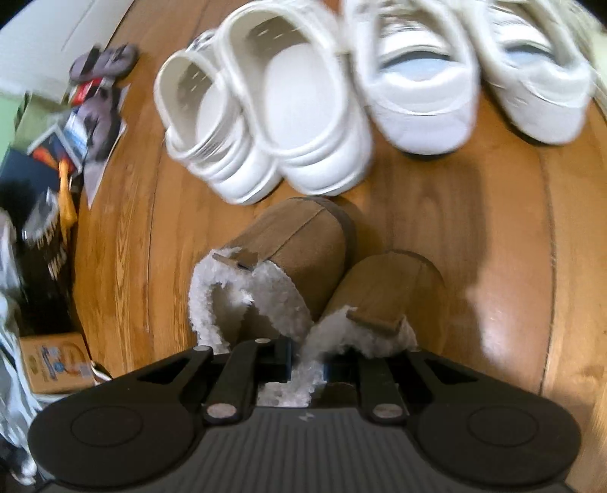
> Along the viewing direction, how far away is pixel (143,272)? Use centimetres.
47.4 centimetres.
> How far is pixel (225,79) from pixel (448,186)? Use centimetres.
24.4 centimetres.
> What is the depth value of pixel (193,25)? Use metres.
0.493 metres.
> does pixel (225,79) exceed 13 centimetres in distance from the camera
Yes.
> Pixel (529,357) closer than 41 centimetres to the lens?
Yes.
